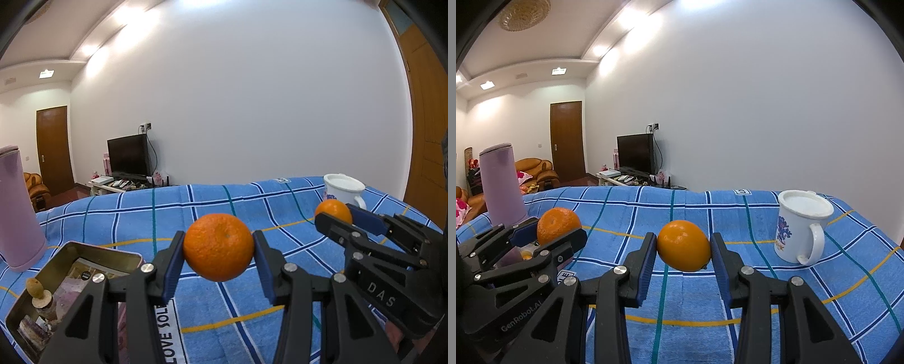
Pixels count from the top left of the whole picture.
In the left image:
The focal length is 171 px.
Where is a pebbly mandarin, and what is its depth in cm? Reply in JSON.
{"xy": [219, 247], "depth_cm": 9.2}
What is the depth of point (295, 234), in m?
0.285
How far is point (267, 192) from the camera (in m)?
0.368
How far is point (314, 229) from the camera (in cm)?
29.5
